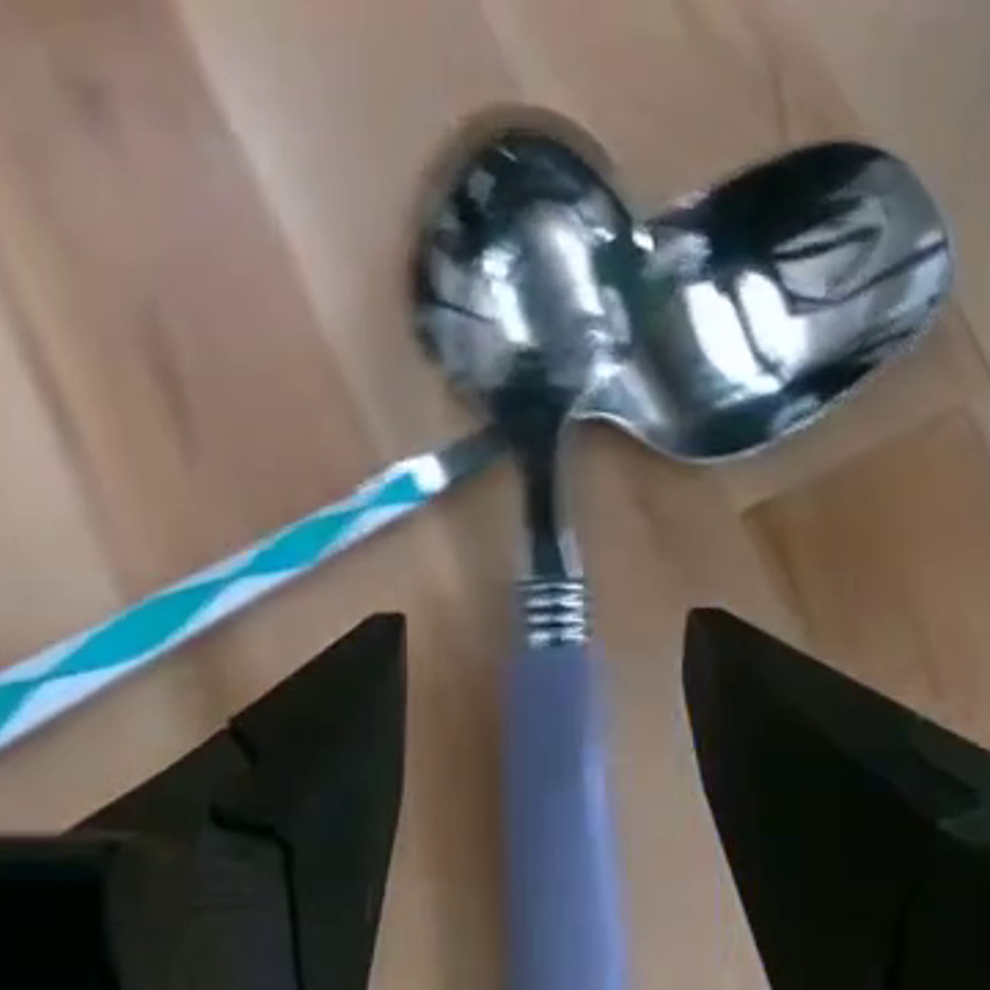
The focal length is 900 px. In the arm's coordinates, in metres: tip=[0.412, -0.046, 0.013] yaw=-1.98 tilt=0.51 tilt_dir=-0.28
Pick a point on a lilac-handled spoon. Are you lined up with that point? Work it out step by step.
Lilac-handled spoon: at (540, 639)
Where the gripper would land: (551, 646)
Error right in the picture ≈ -0.002 m
Error up in the picture ≈ 0.001 m
Picture right, in the arm's axes = (cos(yaw), sin(yaw)) = (cos(-1.98), sin(-1.98)) = (-0.398, -0.917)
Picture up, in the arm's axes = (-sin(yaw), cos(yaw)) = (0.917, -0.398)
Move = error right × picture right + error up × picture up = -0.002 × (-0.398, -0.917) + 0.001 × (0.917, -0.398) = (0.002, 0.001) m
New position = tip + move = (0.412, -0.046) + (0.002, 0.001) = (0.414, -0.045) m
Distance to move = √(0.002² + 0.001²) = 0.002 m
Lined up (within 0.02 m)? 0.002 < 0.02, so yes
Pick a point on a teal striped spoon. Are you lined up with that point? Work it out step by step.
Teal striped spoon: at (125, 639)
Where the gripper would land: (551, 646)
Error right in the picture ≈ -0.058 m
Error up in the picture ≈ 0.001 m
Picture right, in the arm's axes = (cos(yaw), sin(yaw)) = (cos(-1.98), sin(-1.98)) = (-0.398, -0.917)
Picture up, in the arm's axes = (-sin(yaw), cos(yaw)) = (0.917, -0.398)
Move = error right × picture right + error up × picture up = -0.058 × (-0.398, -0.917) + 0.001 × (0.917, -0.398) = (0.024, 0.053) m
New position = tip + move = (0.412, -0.046) + (0.024, 0.053) = (0.436, 0.007) m
Distance to move = √(0.024² + 0.053²) = 0.058 m
Lined up (within 0.02 m)? 0.058 ≥ 0.02, so no
